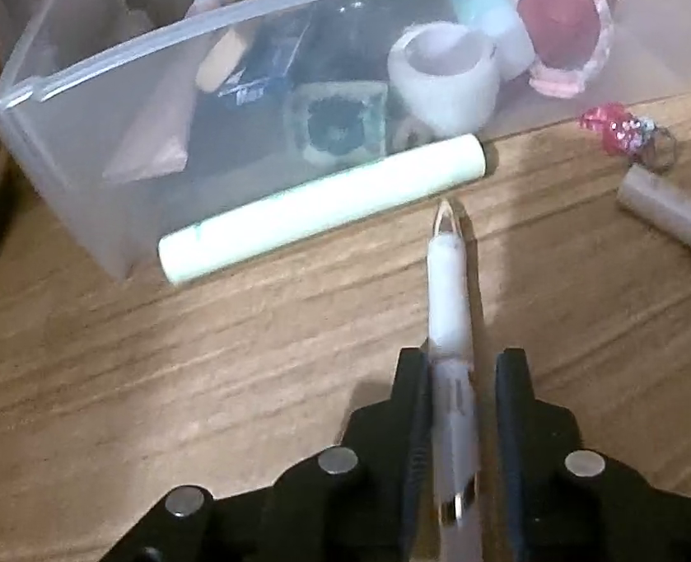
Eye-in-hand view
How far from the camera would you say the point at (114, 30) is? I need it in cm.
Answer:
Its depth is about 19.5 cm.
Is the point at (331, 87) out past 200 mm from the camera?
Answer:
No
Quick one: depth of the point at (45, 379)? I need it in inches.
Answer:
It's roughly 5.8 in from the lens.
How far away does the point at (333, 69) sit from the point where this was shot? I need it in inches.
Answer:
It's roughly 5.0 in from the lens.
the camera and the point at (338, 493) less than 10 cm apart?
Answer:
Yes
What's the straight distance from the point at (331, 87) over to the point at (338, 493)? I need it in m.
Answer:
It's about 0.103 m.
